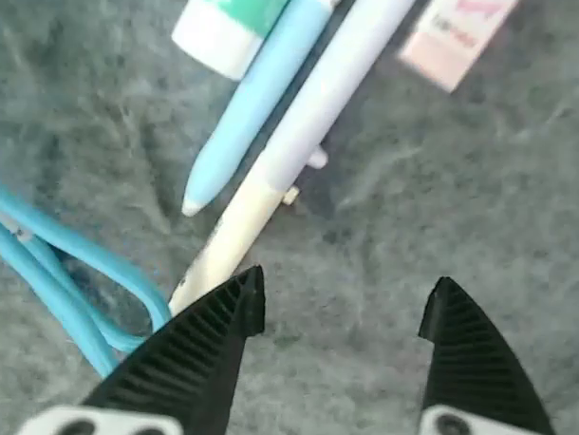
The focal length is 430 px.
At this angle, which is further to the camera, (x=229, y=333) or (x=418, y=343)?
(x=418, y=343)

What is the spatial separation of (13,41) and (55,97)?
19mm

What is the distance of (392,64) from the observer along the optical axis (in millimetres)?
117

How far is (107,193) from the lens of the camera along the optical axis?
0.134 m

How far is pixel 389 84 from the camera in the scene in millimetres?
119

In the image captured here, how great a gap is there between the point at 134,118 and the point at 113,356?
3.13 inches

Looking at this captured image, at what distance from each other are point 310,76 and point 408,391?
0.112 metres

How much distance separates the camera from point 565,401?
0.149 meters

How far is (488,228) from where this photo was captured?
0.131 meters

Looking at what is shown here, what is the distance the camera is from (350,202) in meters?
0.130

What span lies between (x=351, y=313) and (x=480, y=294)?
0.042 m

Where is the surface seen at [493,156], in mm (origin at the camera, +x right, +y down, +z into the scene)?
(59, -18, 124)

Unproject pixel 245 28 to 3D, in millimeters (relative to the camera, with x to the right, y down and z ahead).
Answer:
(-11, -47, 108)

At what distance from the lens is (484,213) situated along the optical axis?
0.129 m

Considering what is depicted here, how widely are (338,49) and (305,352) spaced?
9.8 centimetres

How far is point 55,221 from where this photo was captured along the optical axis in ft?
0.444

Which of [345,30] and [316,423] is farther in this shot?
[316,423]

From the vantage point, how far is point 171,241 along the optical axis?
0.138 metres

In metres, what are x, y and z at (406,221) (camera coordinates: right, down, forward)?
(0.036, 0.001, 0.131)

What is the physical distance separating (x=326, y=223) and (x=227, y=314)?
42 mm
